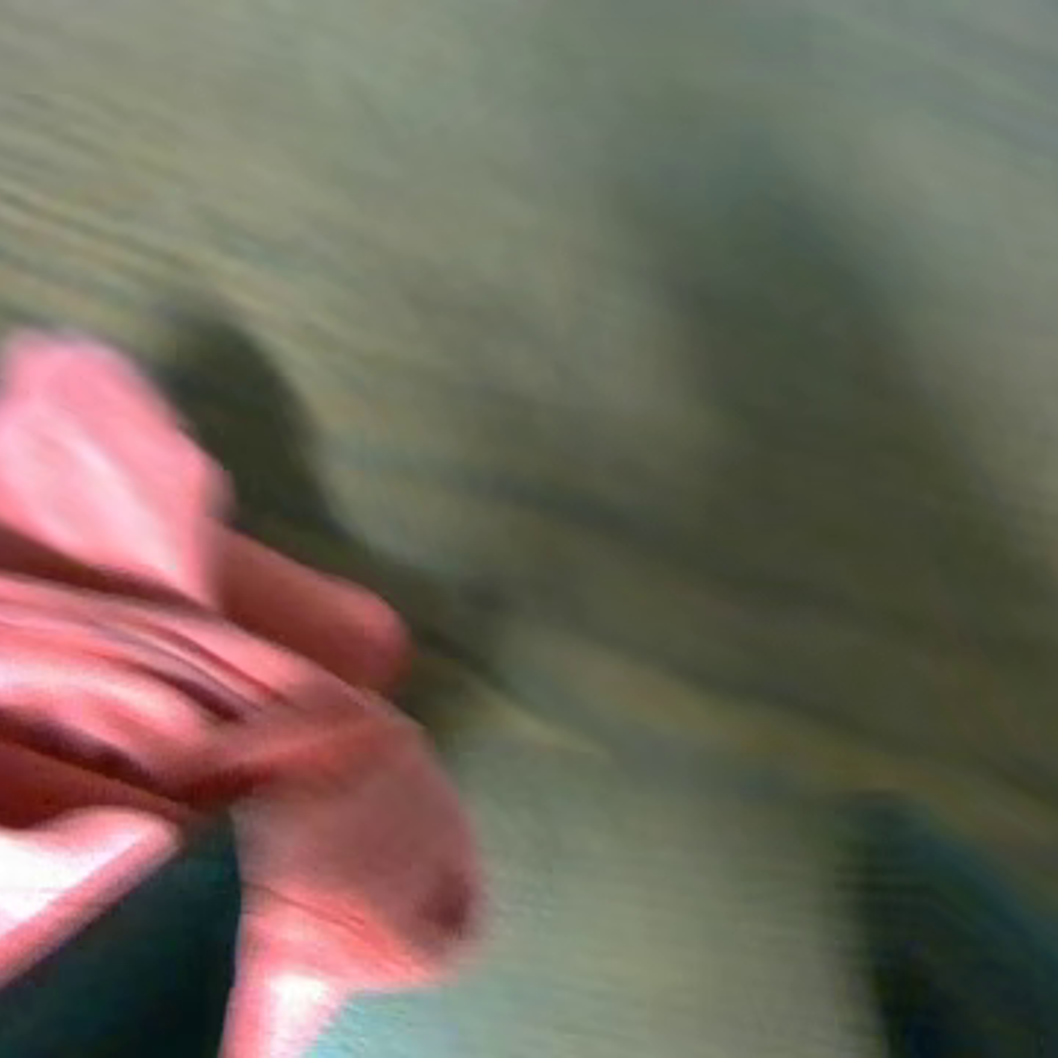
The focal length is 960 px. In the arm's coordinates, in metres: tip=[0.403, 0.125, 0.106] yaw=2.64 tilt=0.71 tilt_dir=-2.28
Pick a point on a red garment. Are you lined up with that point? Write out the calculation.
Red garment: pixel (92, 674)
Spot straight below the gripper: (461, 828)
Offset right in the image ≈ -0.066 m
Offset up in the image ≈ 0.025 m
Image right, in the arm's axes = (cos(yaw), sin(yaw)) = (cos(2.64), sin(2.64)) = (-0.877, 0.481)
Image up, in the arm's axes = (-sin(yaw), cos(yaw)) = (-0.481, -0.877)
Move = offset right · image right + offset up · image up = -0.066 · (-0.877, 0.481) + 0.025 · (-0.481, -0.877) = (0.046, -0.054) m
New position = tip + move = (0.403, 0.125) + (0.046, -0.054) = (0.449, 0.071) m
Distance to move = √(0.046² + (-0.054)²) = 0.071 m
Lined up (within 0.02 m)? 0.071 ≥ 0.02, so no
